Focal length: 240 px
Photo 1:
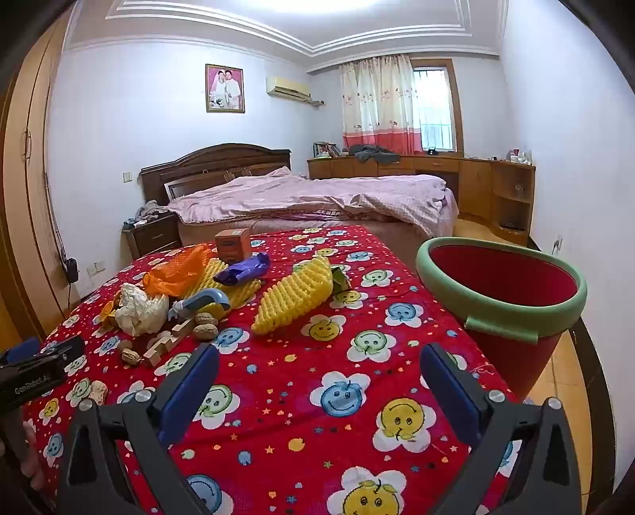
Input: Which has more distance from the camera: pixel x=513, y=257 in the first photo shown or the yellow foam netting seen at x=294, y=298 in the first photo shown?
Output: pixel x=513, y=257 in the first photo shown
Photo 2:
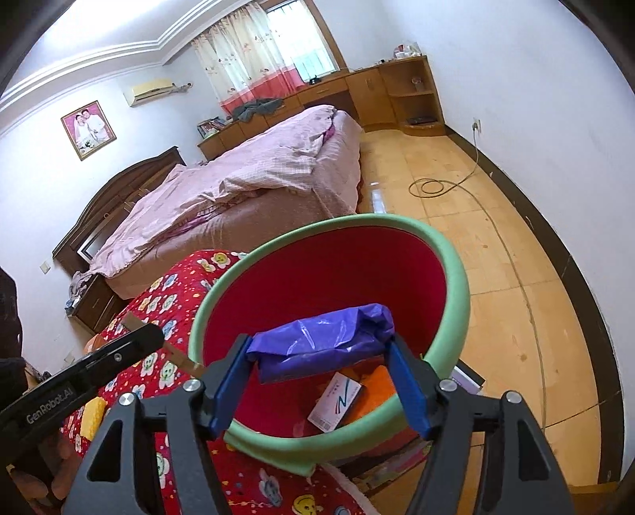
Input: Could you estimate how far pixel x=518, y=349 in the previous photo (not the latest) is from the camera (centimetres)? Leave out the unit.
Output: 16.7
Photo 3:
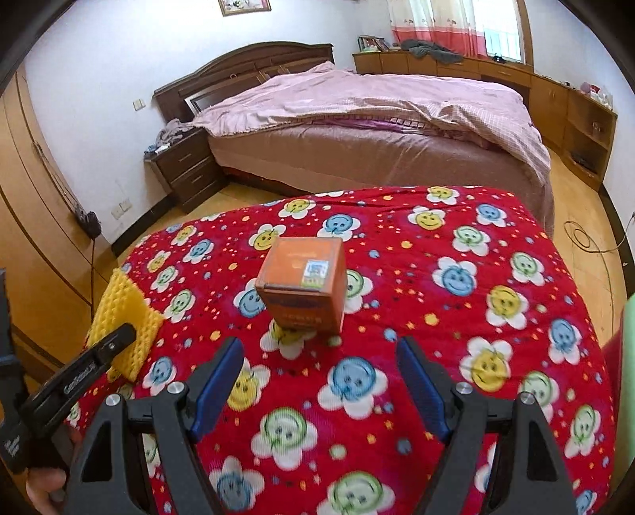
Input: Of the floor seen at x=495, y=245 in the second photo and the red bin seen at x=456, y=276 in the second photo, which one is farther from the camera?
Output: floor
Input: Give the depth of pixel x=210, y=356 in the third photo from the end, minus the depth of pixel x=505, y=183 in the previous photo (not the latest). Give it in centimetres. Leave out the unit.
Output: -82.8
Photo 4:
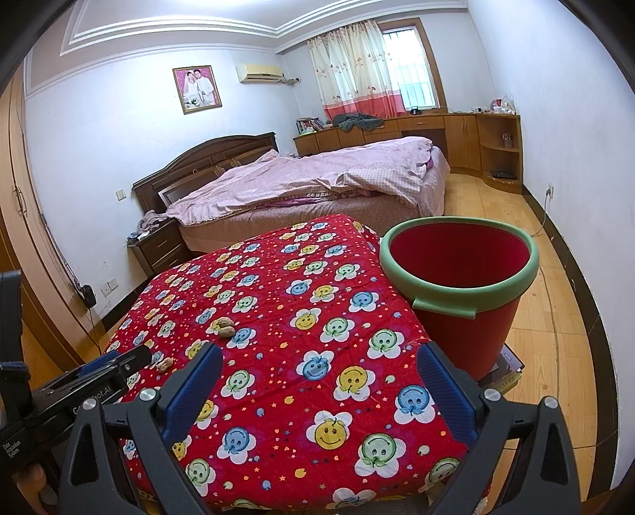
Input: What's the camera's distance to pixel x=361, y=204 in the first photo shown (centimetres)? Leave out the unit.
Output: 94.6
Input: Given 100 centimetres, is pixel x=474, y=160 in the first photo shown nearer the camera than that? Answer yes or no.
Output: no
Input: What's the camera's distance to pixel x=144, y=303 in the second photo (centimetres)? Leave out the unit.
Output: 37.5
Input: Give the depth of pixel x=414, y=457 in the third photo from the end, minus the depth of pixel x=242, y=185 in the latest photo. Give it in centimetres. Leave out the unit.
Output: -171.8
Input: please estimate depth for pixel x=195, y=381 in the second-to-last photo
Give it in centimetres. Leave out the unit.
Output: 7.6
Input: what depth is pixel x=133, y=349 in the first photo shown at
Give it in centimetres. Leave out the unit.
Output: 18.8
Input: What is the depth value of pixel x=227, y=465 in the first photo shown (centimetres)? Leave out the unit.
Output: 9.6
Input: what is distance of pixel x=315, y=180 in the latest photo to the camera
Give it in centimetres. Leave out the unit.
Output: 111.5
